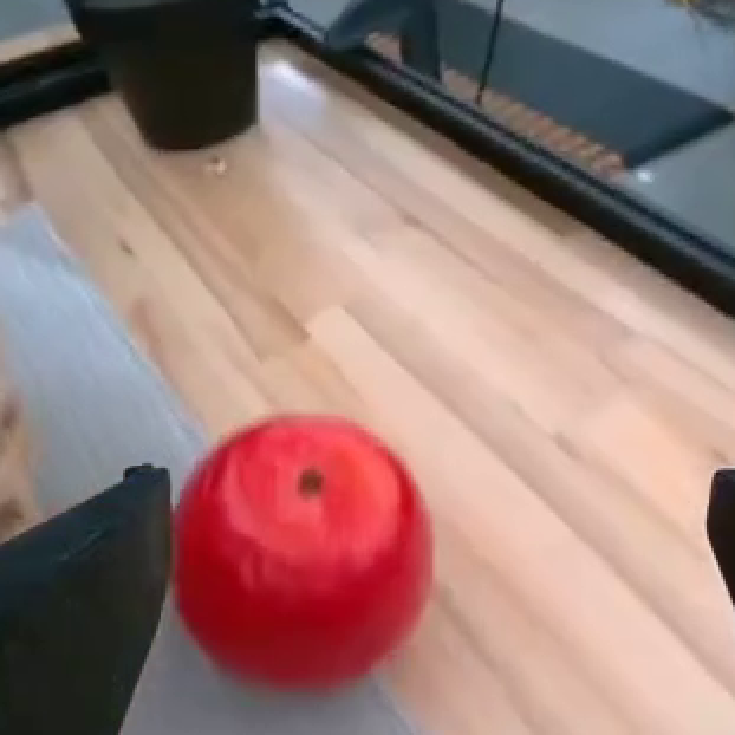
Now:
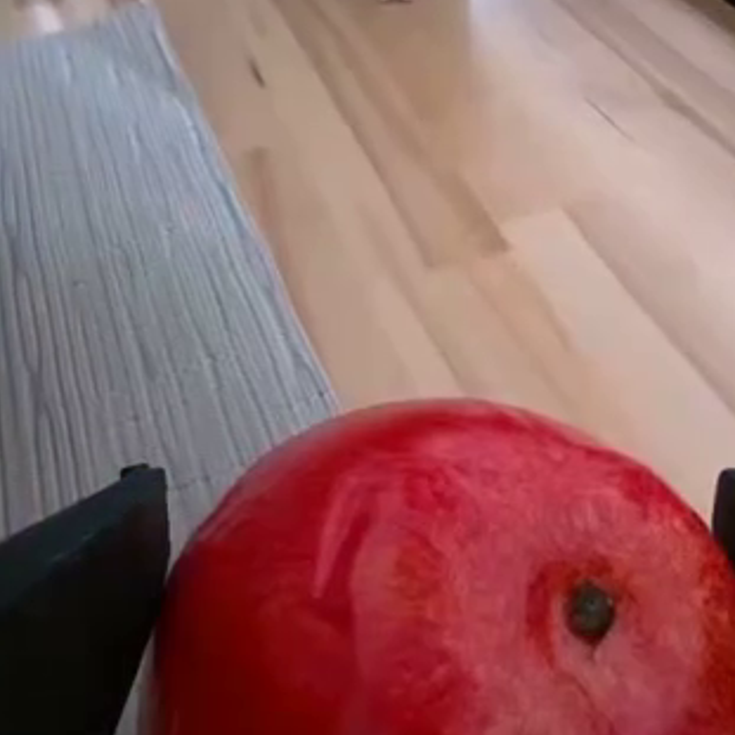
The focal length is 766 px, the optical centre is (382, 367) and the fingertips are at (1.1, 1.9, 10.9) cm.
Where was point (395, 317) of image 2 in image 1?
[245, 395]
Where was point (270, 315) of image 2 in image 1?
[166, 410]
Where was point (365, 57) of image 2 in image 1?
[201, 222]
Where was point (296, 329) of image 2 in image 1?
[184, 413]
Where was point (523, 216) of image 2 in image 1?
[316, 314]
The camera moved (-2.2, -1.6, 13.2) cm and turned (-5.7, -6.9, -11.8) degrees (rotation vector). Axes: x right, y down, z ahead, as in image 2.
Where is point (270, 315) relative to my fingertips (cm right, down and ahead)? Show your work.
Match in image 1: (166, 410)
Lens distortion: small, but the parallax is too slight for a reliable depth
Estimated depth: about 21.8 cm
Right of the camera = (x - centre x) * depth / focal length = (270 - 382) * 21.8 / 766 = -3.2 cm
Down from the camera = (y - centre y) * depth / focal length = (315 - 367) * 21.8 / 766 = -1.5 cm
From the fingertips = (right, down, depth) - fingertips = (-3.2, -1.5, 21.8) - (1.1, 1.9, 10.9) = (-4.3, -3.4, 10.9) cm
Between the fingers? no
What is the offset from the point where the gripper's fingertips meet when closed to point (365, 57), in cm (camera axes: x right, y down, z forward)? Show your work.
Match in image 1: (201, 222)
Lens distortion: small
With the camera's turn undone = (201, 222) rotated by (5.7, 6.9, 11.8) degrees = (333, 120)
Disparity in y = 120 - 57 = 63 px
Pixels from centre = 120 - 367 = -247 px
Depth = (focal length * move down - pixels from centre * move ahead) / disparity = (766 * (-1.6) - (-247) * 13.2) / 63 = (-1225.6 - (-3260.4)) / 63 = 2034.8 / 63 = 32.3 cm
Right of the camera = (x - centre x) * depth / focal length = (365 - 382) * 32.3 / 766 = -0.7 cm
Down from the camera = (y - centre y) * depth / focal length = (57 - 367) * 32.3 / 766 = -13.1 cm
From the fingertips = (right, down, depth) - fingertips = (-0.7, -13.1, 32.3) - (1.1, 1.9, 10.9) = (-1.8, -15.0, 21.4) cm
Between the fingers? no
